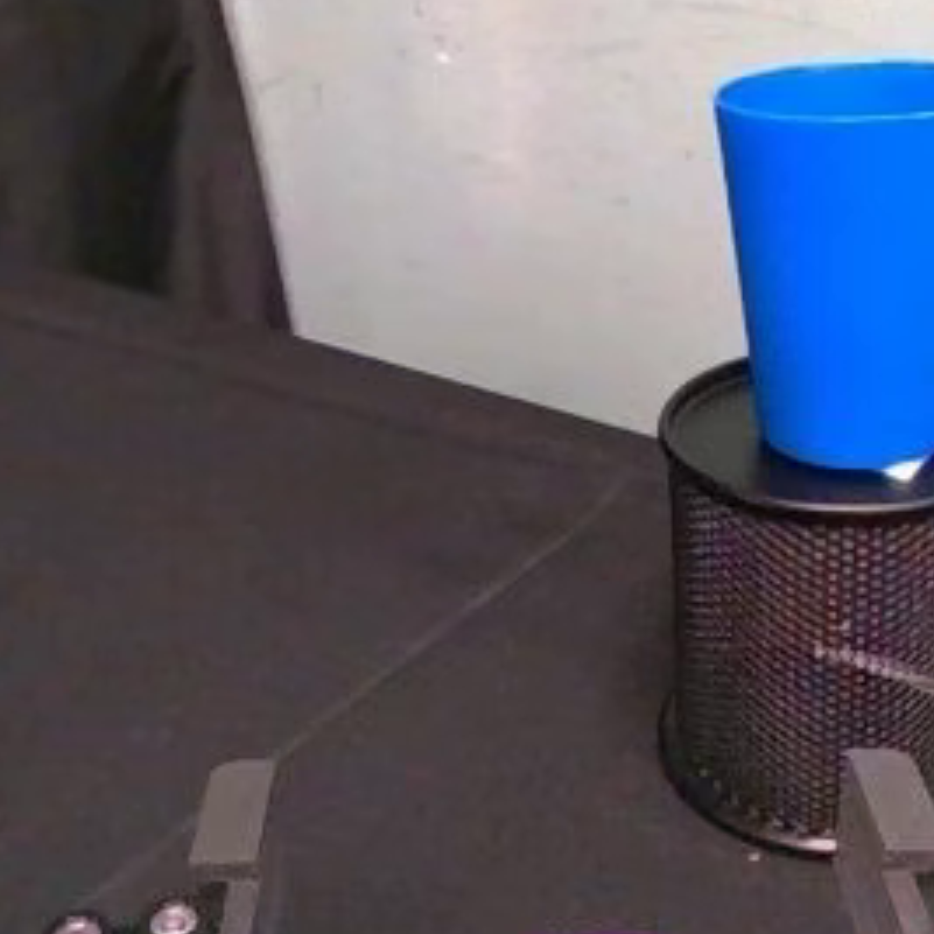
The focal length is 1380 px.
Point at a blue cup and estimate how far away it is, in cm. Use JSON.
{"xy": [862, 166], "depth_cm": 27.4}
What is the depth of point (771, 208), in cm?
28.9
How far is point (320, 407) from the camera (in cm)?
59.9
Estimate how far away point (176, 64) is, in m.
1.046
